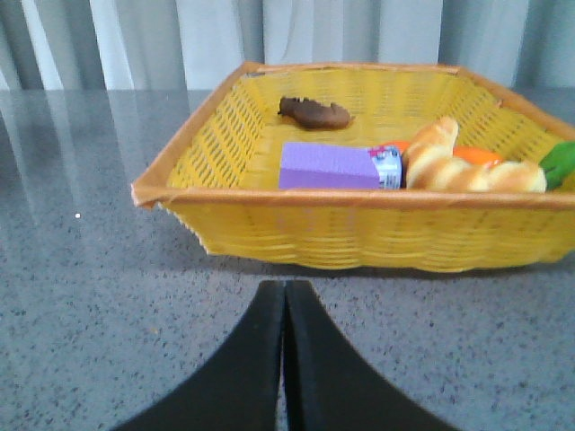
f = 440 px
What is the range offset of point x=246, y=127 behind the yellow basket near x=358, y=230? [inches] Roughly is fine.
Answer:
9 in
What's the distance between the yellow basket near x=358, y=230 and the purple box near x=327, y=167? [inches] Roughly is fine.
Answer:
2 in
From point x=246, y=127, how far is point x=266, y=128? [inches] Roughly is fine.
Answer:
2 in
